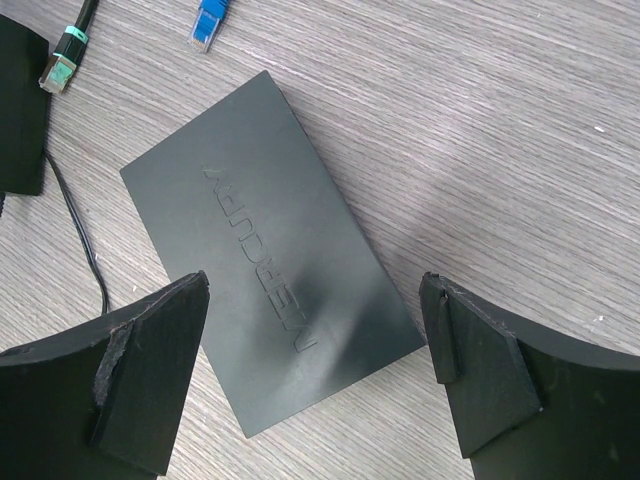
The distance separating point column 373, row 371 and the desk @ column 500, row 120 is roughly 13.9 centimeters.
Of point column 577, row 145 and point column 540, row 409, the more remote from the camera is point column 577, row 145.
The distance separating the switch @ column 270, row 240 and point column 540, row 409 is roughly 14.2 centimeters.
Relative to the camera, the switch @ column 270, row 240 sits at a depth of 19.4 centimeters.
The range from the camera to point column 316, row 350 is 18.4 centimeters.
Measured point to point, point column 369, row 265 and point column 264, row 163 are 7.3 centimeters apart.
Relative to the camera, the desk @ column 500, row 120 sits at a depth of 19.8 centimeters.
Along the camera's viewing axis, point column 491, row 40 is 20.2 centimeters out.
